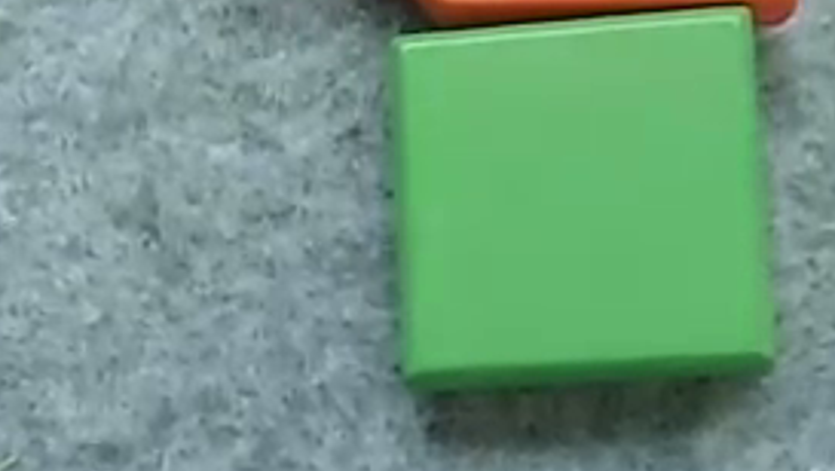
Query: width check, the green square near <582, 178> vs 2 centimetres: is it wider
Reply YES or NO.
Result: YES
